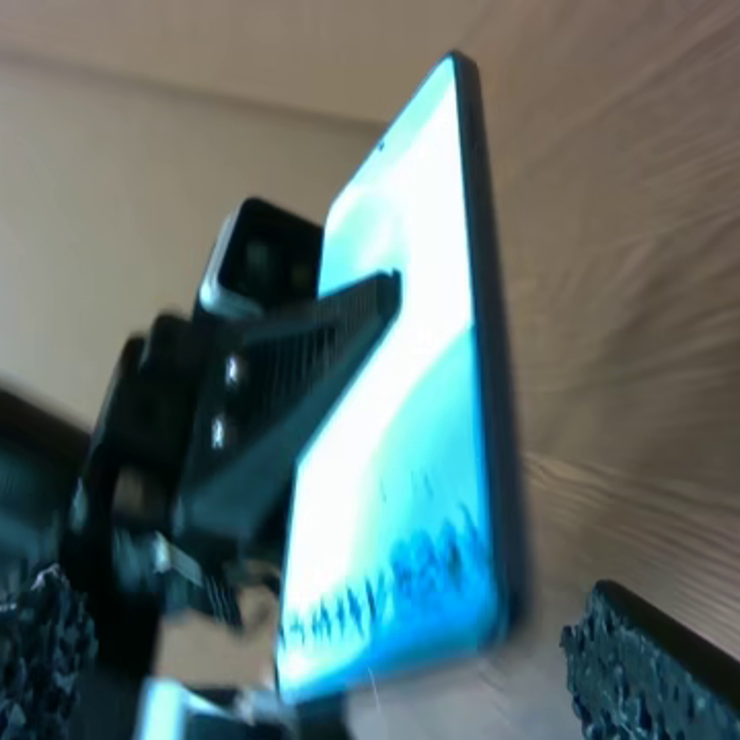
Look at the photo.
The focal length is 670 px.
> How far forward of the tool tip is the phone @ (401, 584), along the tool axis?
0.013 m
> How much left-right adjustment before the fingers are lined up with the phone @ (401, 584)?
Right 0.010 m
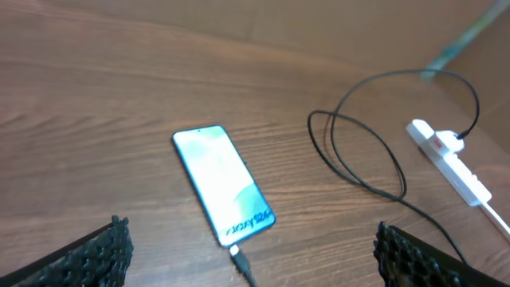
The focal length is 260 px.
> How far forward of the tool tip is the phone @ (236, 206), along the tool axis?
0.166 m
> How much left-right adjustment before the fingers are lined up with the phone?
Left 0.022 m
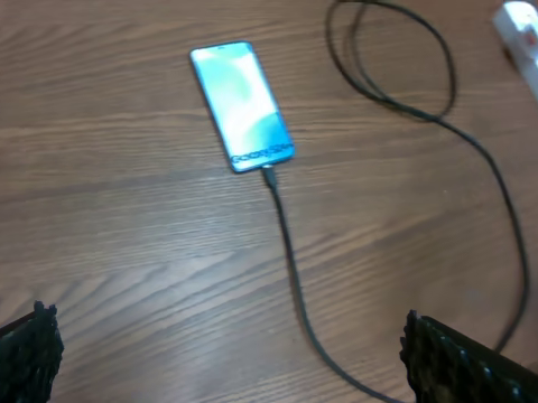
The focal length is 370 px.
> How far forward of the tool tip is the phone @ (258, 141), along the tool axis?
0.315 m
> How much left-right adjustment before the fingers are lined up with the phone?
Right 0.025 m
